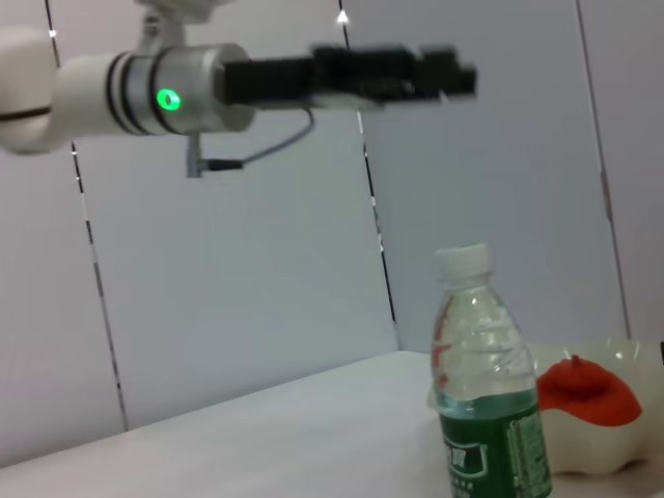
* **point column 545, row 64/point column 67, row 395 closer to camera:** point column 545, row 64
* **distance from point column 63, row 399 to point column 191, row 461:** 0.245 m
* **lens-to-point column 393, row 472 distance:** 0.504 m
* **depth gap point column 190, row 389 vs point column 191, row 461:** 0.217 m
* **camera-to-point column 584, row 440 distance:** 0.407 m
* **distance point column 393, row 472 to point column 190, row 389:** 0.410 m
